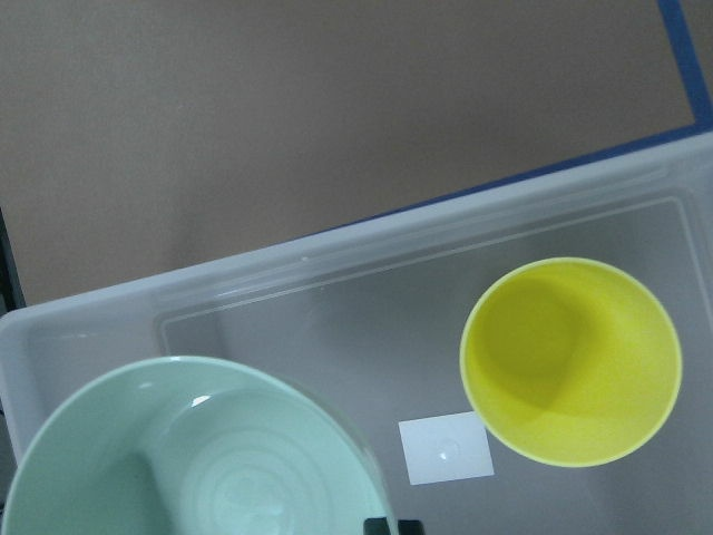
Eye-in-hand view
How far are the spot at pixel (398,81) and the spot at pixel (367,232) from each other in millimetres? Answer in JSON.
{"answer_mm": 126}
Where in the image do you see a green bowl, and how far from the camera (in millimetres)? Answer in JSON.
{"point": [188, 447], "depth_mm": 213}
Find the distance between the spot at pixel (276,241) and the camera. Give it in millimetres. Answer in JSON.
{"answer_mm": 286}
